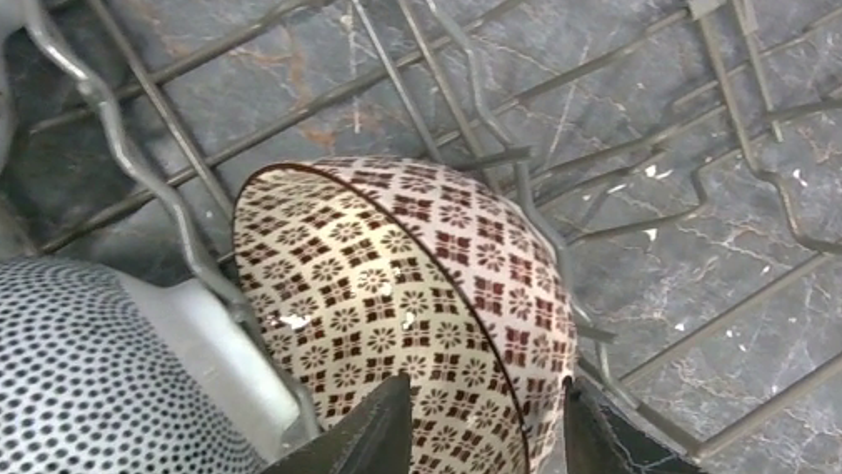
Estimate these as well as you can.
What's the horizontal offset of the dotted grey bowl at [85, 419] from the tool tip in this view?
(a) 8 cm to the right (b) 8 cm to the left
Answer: b
